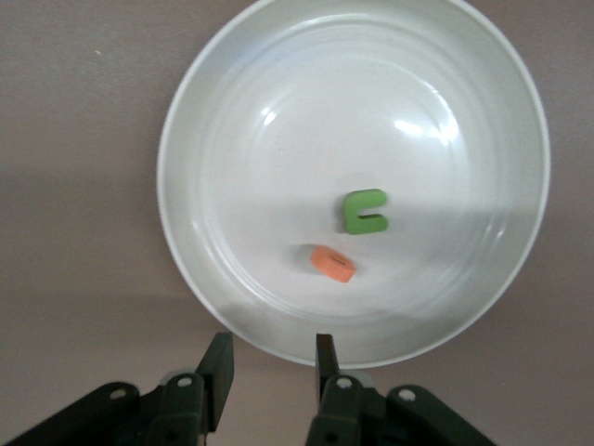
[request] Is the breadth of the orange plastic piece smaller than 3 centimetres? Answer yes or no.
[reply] Yes.
